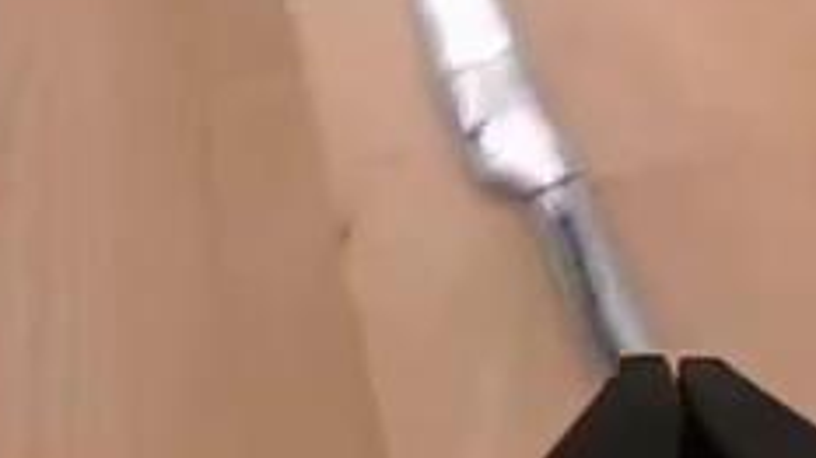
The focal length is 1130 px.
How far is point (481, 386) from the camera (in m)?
0.21
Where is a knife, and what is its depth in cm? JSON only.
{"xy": [513, 145], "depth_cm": 25.4}
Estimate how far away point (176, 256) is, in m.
0.24
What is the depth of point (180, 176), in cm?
26.0
